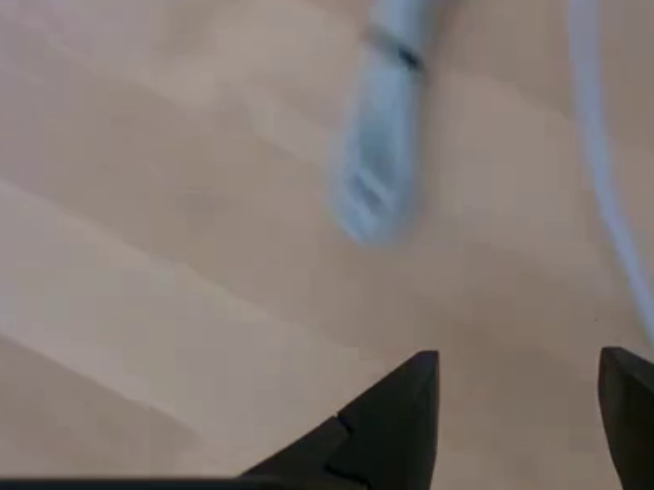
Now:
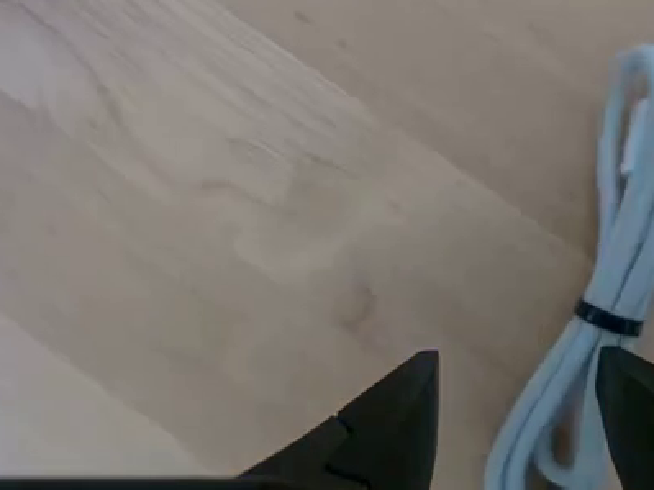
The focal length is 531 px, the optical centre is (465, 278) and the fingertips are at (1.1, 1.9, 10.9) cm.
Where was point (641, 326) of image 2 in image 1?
[422, 60]
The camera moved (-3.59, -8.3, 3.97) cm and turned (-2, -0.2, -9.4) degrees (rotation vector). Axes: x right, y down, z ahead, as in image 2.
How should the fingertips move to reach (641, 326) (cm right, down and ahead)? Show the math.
Match in image 1: (422, 60)
Lens distortion: small
Without the rotation = (422, 60) rotated by (2, 0.2, 9.4) degrees = (461, 34)
Disparity in y = 34 − 326 = -292 px
Pixels from centre = 34 − 278 = -244 px
Depth = (focal length × move down − pixels from centre × move ahead) ÷ disparity = (531 × (-8.3) − (-244) × 3.97) ÷ (-292) = (-4407.3 − (-968.68)) ÷ (-292) = -3438.62 ÷ (-292) = 11.8 cm
Right of the camera = (x − centre x) × depth ÷ focal length = (641 − 465) × 11.8 ÷ 531 = 3.9 cm
Down from the camera = (y − centre y) × depth ÷ focal length = (326 − 278) × 11.8 ÷ 531 = 1.1 cm
Offset = (right, down, depth) − fingertips = (3.9, 1.1, 11.8) − (1.1, 1.9, 10.9) = (2.8, -0.8, 0.9) cm
If I closed now, would that point be between the fingertips? maybe
